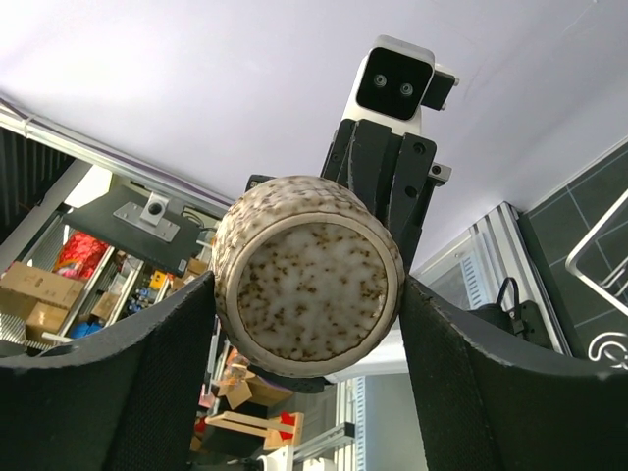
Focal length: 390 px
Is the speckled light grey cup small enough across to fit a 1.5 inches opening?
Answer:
no
